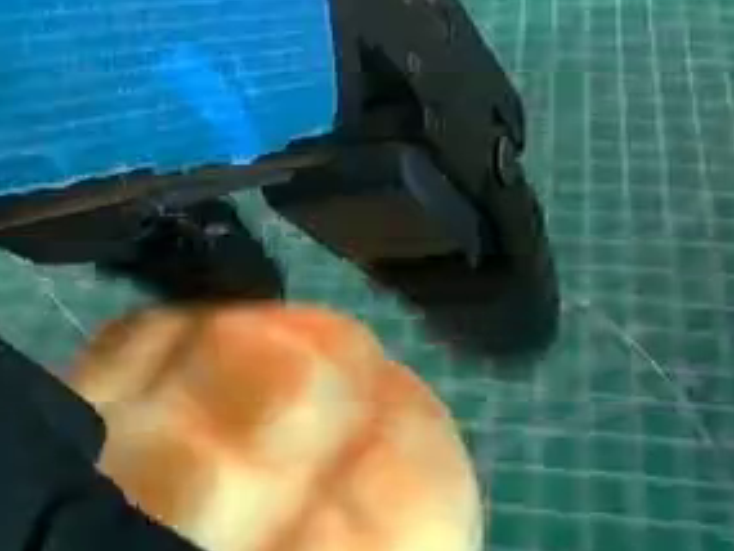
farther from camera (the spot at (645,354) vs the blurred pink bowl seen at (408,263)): not visible
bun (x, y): (294,472)
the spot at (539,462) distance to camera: 8 in
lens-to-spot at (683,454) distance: 8 in
